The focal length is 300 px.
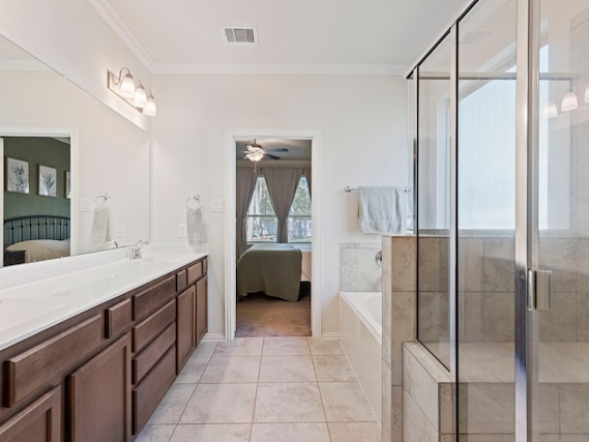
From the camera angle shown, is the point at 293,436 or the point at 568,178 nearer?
the point at 568,178

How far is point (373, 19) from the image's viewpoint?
2235mm

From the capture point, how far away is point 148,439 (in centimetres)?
158

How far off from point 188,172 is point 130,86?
842mm

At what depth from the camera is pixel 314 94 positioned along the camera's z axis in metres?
2.91

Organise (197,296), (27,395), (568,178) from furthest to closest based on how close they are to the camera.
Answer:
(197,296)
(568,178)
(27,395)

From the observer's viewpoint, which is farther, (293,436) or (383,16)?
(383,16)

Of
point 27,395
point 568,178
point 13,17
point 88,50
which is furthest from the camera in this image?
point 88,50

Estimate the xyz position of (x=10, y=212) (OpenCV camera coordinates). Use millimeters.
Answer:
(-1340, -39, 1369)

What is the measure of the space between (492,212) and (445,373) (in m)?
0.67

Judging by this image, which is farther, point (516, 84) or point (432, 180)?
point (432, 180)

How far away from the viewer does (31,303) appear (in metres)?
1.16

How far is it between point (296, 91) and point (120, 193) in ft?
5.94

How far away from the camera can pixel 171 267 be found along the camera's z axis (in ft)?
6.50

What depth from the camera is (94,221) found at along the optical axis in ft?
6.57

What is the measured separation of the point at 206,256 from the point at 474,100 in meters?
2.32

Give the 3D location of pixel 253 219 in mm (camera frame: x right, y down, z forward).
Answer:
(-976, -25, 7008)

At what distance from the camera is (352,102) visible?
9.64 feet

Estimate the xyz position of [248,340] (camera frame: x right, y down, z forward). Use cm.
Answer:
(-44, 114, 288)

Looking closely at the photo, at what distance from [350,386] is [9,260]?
83.3 inches

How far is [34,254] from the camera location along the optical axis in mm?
1495

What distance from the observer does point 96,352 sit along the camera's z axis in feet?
3.77

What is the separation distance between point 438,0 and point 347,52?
2.54 feet
